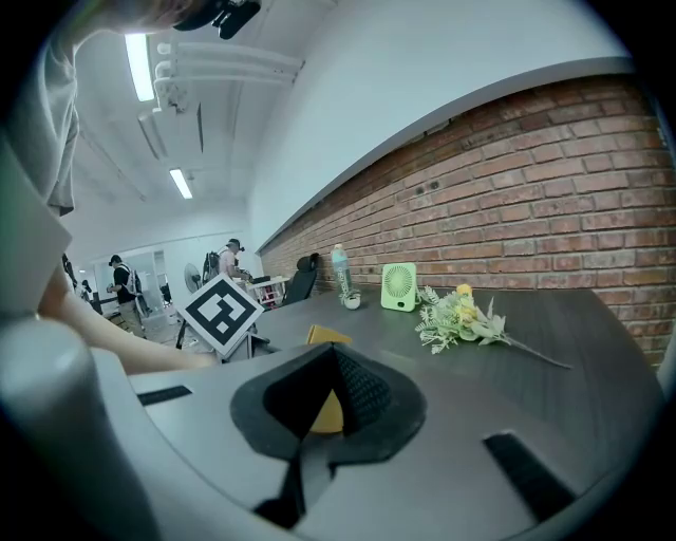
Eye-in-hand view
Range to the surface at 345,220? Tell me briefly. I'd say 1.09 metres.
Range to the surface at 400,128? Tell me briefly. I'd say 0.50 metres.
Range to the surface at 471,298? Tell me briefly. I'd say 0.29 metres.
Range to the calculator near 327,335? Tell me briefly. I'd say 0.23 metres.
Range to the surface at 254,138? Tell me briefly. I'd say 2.08 metres.
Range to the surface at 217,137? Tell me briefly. I'd say 1.77 metres.
